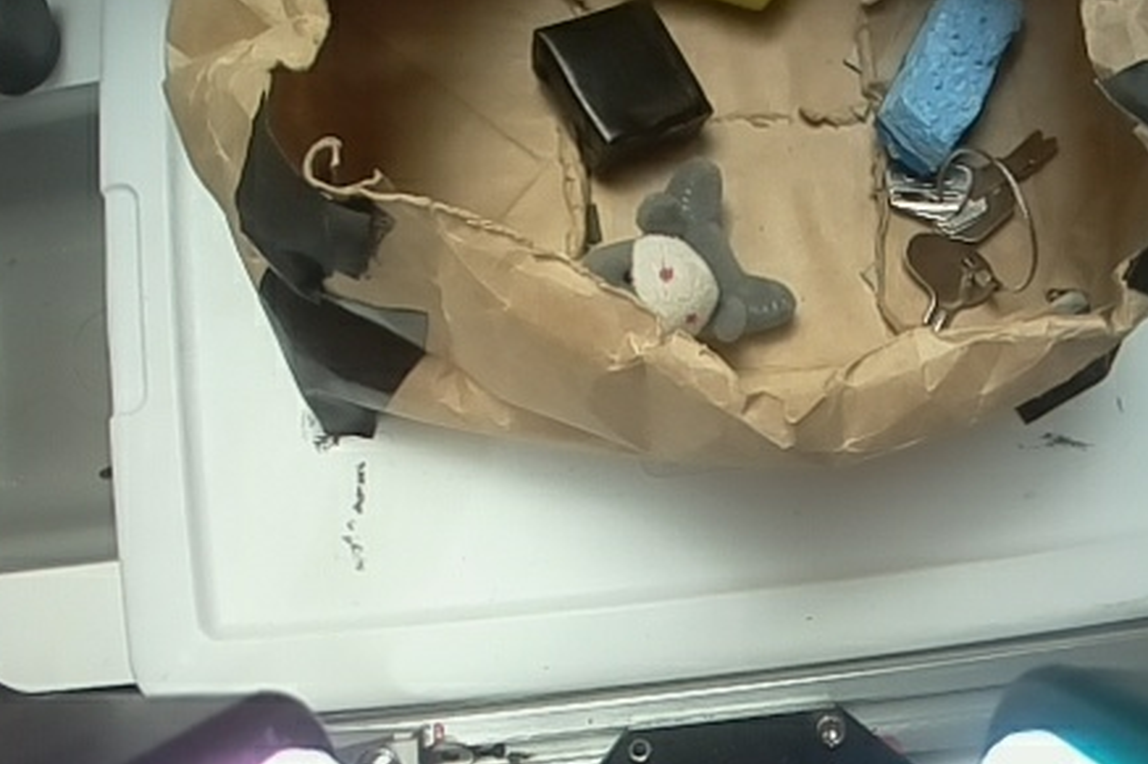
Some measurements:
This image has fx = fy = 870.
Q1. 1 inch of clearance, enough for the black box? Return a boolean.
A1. False

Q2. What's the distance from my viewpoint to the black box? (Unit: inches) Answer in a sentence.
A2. From the lens, the black box is about 10.8 inches away.

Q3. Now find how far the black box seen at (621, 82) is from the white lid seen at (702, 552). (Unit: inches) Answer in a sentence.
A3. From the white lid to the black box it is 6.1 inches.

